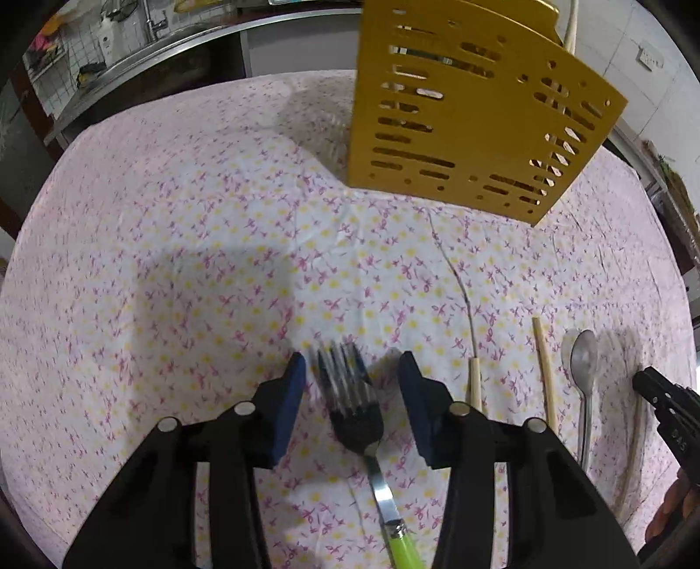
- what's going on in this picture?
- a black gripper is positioned over a fork with a green handle on a cloth-covered table, with a spoon, some thin sticks and a yellow slotted container nearby.
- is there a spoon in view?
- yes, a metal one on the right
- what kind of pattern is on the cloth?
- it's covered in small pinkish-purple and yellow flowers on a pale background.
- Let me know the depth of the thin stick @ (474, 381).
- 0.121 metres
